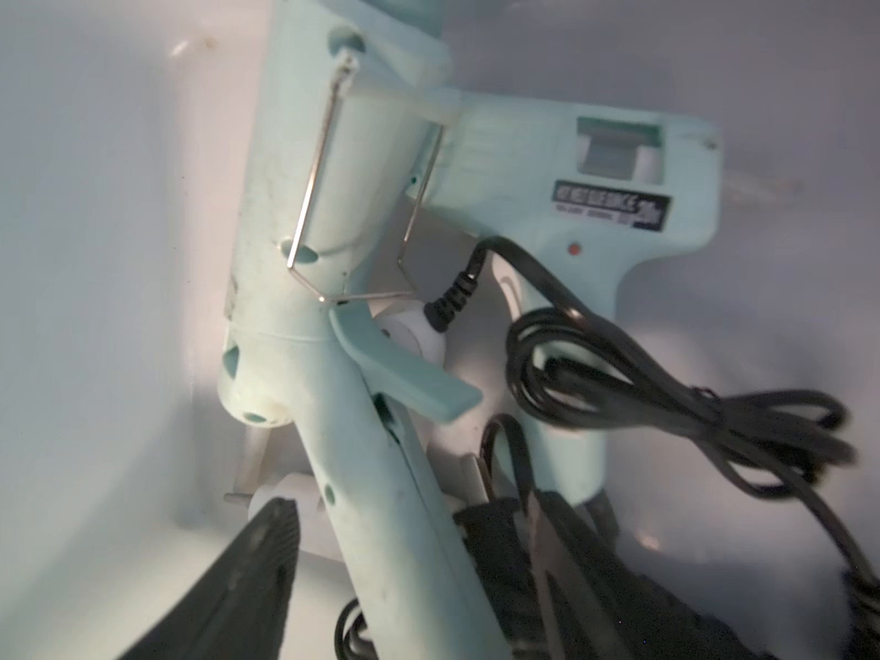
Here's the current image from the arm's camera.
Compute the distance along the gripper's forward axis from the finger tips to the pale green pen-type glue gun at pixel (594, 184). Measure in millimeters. 36 mm from the fingertips.
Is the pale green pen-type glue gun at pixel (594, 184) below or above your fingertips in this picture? The pale green pen-type glue gun at pixel (594, 184) appears above the fingertips in the picture.
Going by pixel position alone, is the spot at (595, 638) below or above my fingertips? The spot at (595, 638) appears below the fingertips in the picture.
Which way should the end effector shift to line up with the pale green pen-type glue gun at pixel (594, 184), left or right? Should be right.
